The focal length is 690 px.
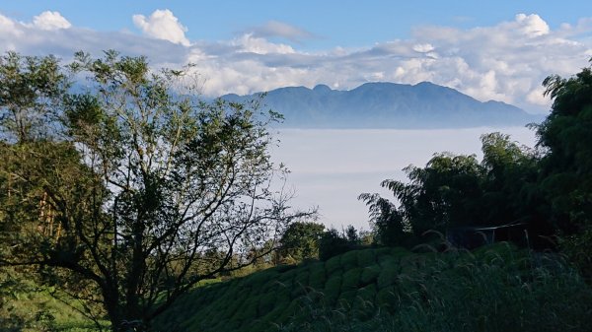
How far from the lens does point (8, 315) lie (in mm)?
17812

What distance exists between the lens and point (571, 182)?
53.7 ft

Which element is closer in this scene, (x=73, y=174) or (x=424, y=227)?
(x=73, y=174)

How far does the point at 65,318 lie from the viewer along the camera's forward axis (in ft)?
98.2

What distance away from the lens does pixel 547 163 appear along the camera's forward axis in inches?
743

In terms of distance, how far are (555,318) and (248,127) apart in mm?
10497

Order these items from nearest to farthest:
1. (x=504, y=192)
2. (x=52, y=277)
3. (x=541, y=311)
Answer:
1. (x=541, y=311)
2. (x=52, y=277)
3. (x=504, y=192)

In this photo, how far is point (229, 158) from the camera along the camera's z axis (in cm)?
1550

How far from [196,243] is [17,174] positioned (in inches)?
163

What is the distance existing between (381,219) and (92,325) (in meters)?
11.0

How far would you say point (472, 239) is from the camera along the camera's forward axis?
70.8 ft

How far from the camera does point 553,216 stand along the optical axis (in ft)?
61.5

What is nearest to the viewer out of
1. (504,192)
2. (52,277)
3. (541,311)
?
(541,311)

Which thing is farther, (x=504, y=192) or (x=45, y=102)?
(x=504, y=192)

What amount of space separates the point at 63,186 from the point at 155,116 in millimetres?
2525

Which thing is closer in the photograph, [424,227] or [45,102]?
[45,102]

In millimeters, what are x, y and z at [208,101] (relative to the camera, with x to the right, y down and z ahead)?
(-2008, -1475, 15898)

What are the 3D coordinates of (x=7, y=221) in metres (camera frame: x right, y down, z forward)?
(-6.25, 1.20, 14.98)

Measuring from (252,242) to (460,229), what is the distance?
857cm

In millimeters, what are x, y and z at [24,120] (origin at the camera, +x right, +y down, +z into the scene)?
(-6167, -1030, 15688)

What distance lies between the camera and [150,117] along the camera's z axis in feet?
51.5

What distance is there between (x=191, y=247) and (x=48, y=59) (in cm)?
544

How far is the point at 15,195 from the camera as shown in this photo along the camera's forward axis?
49.1ft
